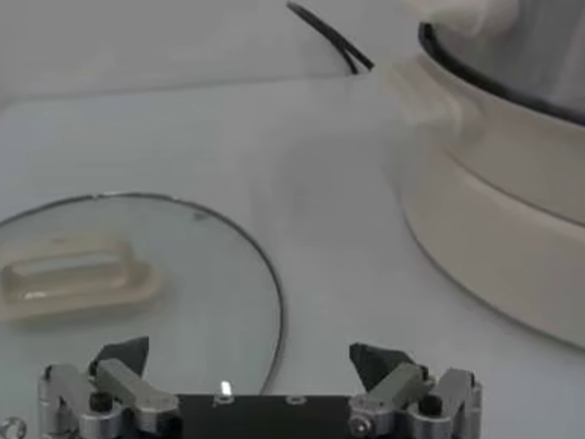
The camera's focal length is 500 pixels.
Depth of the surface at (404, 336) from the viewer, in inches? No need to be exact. Around 13 inches.
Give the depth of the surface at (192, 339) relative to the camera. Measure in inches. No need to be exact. That's 13 inches.
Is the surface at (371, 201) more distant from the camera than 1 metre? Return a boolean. False
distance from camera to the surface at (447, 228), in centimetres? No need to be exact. Around 36 centimetres.
